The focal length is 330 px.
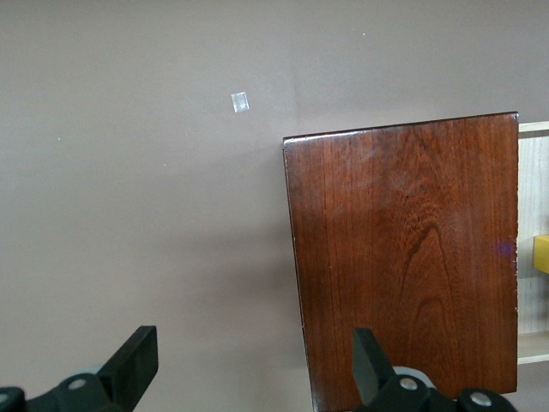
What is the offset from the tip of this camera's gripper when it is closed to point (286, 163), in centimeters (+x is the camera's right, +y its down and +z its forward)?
(2.1, -11.2, 19.5)

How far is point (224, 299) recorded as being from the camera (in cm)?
60.6

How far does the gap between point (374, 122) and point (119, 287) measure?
53.6 centimetres

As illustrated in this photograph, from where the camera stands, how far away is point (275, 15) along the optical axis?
0.528m

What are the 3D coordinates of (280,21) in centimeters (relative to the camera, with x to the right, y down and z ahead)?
(0.6, -30.1, 52.9)

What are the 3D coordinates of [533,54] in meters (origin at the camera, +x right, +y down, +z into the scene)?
(0.421, -0.255, 0.543)

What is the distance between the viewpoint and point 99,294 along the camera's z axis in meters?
0.603

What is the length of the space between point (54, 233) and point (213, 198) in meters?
0.290

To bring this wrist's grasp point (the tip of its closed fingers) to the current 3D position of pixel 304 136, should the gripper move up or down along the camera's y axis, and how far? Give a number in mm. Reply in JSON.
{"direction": "up", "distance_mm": 142}

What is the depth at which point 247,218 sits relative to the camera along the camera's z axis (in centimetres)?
58.2

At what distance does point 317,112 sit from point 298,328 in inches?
15.26

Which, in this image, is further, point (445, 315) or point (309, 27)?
point (309, 27)

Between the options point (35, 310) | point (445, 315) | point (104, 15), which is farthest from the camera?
point (35, 310)

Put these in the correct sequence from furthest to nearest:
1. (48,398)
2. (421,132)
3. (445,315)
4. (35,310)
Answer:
(35,310) → (445,315) → (421,132) → (48,398)

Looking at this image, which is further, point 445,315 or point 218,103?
point 218,103

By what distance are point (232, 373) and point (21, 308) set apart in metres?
0.407

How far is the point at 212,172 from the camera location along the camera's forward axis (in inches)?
22.39

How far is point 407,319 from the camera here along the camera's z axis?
392 millimetres

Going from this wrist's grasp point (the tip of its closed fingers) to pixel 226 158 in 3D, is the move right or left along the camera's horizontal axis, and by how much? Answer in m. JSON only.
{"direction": "left", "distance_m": 0.075}

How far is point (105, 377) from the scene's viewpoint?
115 mm

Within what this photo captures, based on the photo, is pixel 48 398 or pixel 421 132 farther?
pixel 421 132

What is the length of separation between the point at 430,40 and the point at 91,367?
838mm

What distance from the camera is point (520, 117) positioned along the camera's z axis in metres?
0.560

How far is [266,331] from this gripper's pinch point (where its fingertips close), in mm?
482

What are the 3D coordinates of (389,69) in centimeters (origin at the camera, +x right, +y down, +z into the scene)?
(18.4, -23.1, 54.4)

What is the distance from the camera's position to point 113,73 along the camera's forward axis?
54.0 cm

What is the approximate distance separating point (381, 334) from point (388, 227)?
5.12 inches
